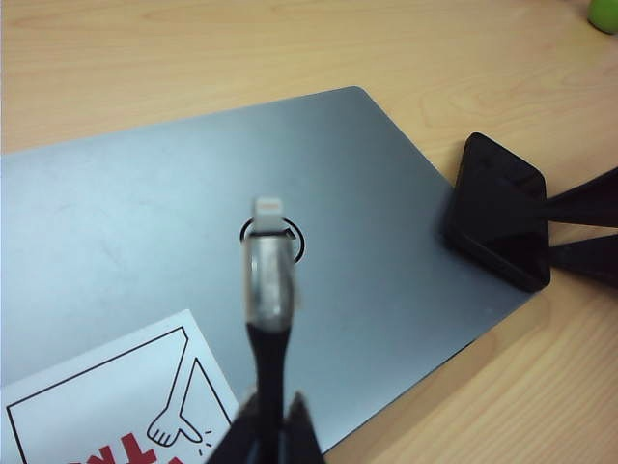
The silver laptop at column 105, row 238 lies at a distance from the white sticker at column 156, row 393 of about nine centimetres.
